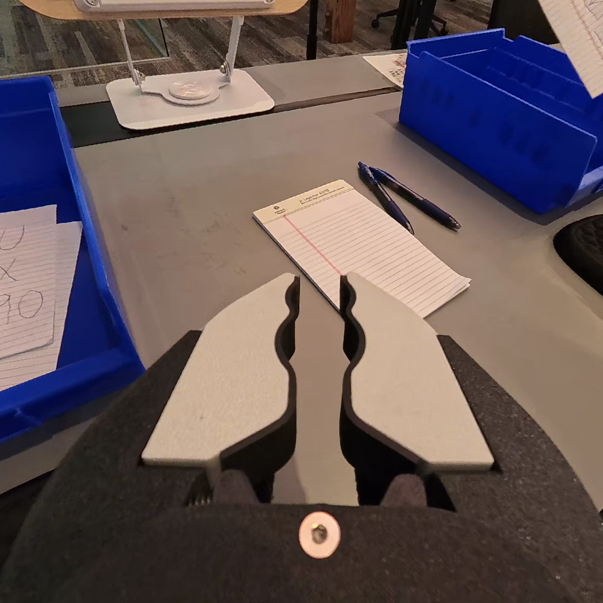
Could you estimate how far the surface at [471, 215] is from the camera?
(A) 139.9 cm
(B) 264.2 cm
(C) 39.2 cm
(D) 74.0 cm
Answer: (C) 39.2 cm
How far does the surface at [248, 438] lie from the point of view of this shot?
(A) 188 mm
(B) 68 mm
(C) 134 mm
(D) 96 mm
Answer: (B) 68 mm
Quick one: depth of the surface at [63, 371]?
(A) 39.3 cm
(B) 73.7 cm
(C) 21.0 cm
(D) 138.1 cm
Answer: (C) 21.0 cm
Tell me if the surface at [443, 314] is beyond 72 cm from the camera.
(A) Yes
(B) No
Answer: (B) No
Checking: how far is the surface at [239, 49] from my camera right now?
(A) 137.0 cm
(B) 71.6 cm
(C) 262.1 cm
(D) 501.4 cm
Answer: (C) 262.1 cm
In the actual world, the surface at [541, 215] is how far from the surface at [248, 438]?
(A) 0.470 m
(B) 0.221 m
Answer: (A) 0.470 m
